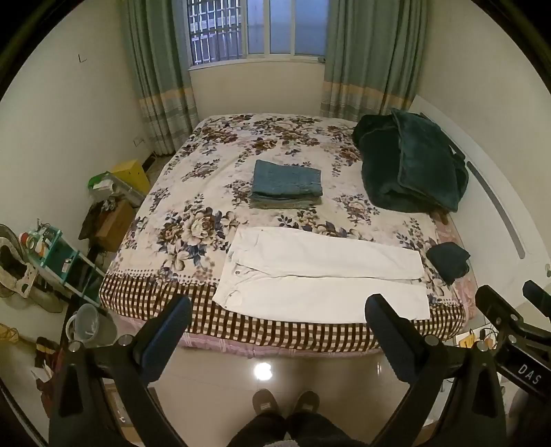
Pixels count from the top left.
Q: Locate a small dark folded cloth and estimate the distance from the camera (centimeters).
A: (448,259), 74.8cm
Q: Compute the depth of the dark green blanket at (409,165) in camera coordinates.
A: approximately 81.8cm
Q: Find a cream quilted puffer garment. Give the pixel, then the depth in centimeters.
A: There isn't a cream quilted puffer garment in this view.
Q: The spot at pixel (291,361) vs the spot at pixel (423,87): is the first one farther from the camera? True or false?
A: false
